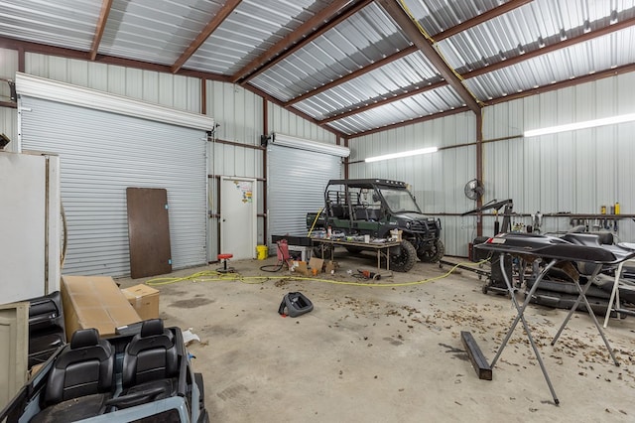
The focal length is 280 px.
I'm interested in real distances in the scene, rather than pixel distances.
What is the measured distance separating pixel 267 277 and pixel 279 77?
16.0 feet

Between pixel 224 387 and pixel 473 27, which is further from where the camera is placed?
pixel 473 27

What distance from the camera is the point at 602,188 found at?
5.48 m

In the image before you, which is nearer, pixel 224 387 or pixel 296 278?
pixel 224 387

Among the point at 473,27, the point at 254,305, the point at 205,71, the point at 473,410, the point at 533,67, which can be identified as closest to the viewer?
the point at 473,410

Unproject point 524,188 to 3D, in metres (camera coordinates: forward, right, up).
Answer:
(6.36, 4.75, 0.53)

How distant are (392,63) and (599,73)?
3987mm

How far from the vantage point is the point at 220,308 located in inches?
144

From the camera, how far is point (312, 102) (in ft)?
26.1

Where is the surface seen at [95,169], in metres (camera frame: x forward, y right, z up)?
(5.19, -4.15, 0.79)

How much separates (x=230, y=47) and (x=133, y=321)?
212 inches

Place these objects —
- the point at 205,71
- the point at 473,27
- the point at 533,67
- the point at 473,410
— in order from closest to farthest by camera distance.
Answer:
1. the point at 473,410
2. the point at 473,27
3. the point at 533,67
4. the point at 205,71

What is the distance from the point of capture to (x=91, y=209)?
202 inches

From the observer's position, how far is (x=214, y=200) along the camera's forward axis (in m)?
6.86

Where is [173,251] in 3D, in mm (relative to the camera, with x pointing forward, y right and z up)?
(6027, -3139, -874)

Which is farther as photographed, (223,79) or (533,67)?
(223,79)

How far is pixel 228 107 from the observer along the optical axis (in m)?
7.13

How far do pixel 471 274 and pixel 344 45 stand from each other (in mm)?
5244

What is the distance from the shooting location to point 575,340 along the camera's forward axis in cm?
273

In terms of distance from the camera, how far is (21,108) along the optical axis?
4.50 meters

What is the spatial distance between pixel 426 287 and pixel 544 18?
182 inches

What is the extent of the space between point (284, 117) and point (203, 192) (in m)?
3.36

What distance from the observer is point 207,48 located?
5.61m
